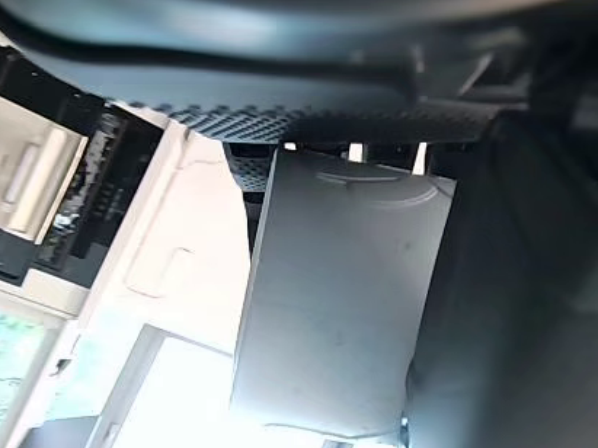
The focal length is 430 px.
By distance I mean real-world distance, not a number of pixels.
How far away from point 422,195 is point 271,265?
37 millimetres

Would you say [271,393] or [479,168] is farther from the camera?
[271,393]

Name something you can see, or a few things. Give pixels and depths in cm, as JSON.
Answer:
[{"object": "cup", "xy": [338, 303], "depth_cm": 8.9}]

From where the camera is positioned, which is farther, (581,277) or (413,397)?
(413,397)

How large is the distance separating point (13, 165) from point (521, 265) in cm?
126.1

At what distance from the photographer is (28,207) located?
1.111m

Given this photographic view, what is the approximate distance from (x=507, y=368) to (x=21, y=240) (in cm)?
128.1

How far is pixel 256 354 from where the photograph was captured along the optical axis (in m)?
0.091

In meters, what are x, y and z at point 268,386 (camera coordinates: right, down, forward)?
(-0.006, 0.034, 0.090)

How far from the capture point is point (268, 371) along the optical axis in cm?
9.0

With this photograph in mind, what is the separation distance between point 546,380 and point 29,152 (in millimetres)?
1258

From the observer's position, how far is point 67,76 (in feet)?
0.210

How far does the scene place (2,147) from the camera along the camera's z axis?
1091 mm

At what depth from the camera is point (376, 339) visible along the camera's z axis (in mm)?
87

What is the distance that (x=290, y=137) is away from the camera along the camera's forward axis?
0.095 m

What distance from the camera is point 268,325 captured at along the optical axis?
3.56 inches

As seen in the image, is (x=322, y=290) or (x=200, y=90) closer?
(x=200, y=90)

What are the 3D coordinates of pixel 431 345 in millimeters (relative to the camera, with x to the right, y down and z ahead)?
(20, 19, 63)
